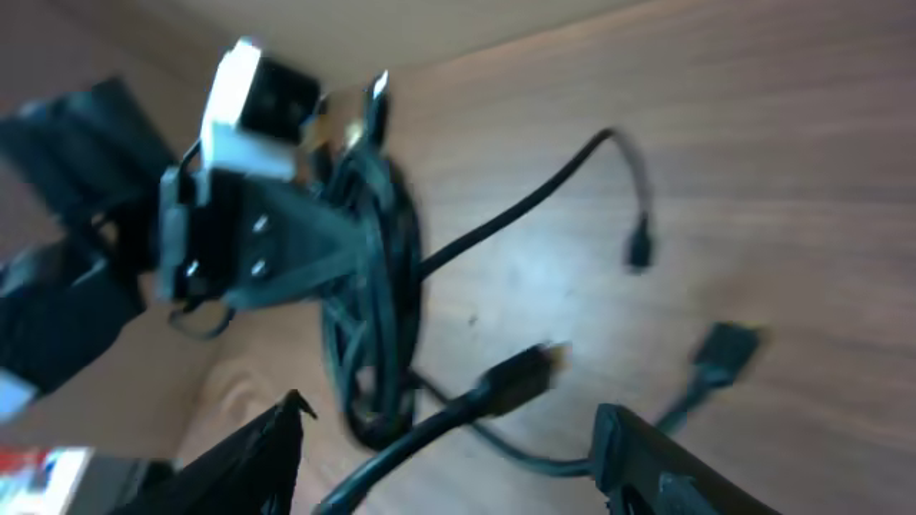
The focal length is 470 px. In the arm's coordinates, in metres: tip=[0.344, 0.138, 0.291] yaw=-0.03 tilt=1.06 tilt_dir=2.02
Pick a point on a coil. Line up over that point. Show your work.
Coil: pixel (375, 272)
Spot straight below the gripper: (742, 469)
Error right in the image ≈ -0.043 m
Error up in the image ≈ 0.052 m
Image right, in the arm's axes = (cos(yaw), sin(yaw)) = (cos(-0.03), sin(-0.03)) = (1.000, -0.030)
Image up, in the arm's axes = (-sin(yaw), cos(yaw)) = (0.030, 1.000)
Move = error right × image right + error up × image up = -0.043 × (1.000, -0.030) + 0.052 × (0.030, 1.000) = (-0.041, 0.053) m
New position = tip + move = (0.344, 0.138) + (-0.041, 0.053) = (0.303, 0.191) m
Distance to move = √((-0.041)² + 0.053²) = 0.067 m
Already lined up (within 0.02 m)? 0.067 ≥ 0.02, so no
